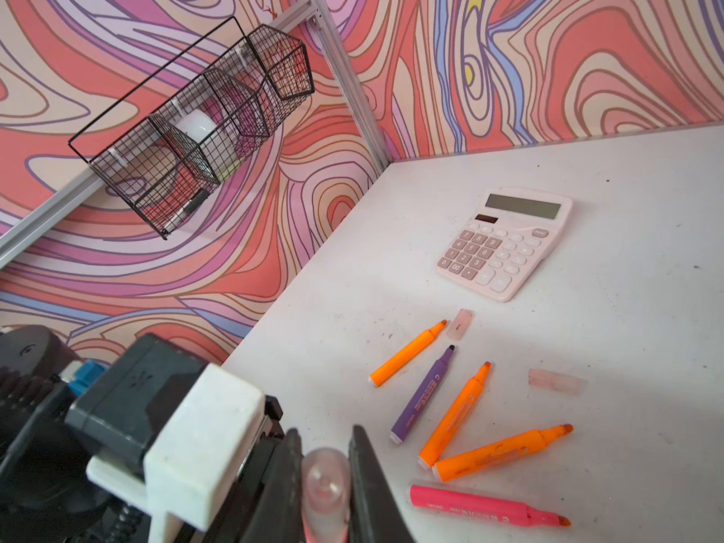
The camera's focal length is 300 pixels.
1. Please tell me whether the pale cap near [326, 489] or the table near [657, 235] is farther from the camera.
The table
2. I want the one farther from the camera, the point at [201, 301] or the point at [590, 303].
The point at [201, 301]
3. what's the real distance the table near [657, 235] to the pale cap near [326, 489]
44.9 centimetres
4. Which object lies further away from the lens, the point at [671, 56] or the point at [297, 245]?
The point at [297, 245]
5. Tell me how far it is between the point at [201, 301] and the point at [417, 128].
61.4 centimetres
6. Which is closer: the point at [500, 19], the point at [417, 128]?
The point at [500, 19]
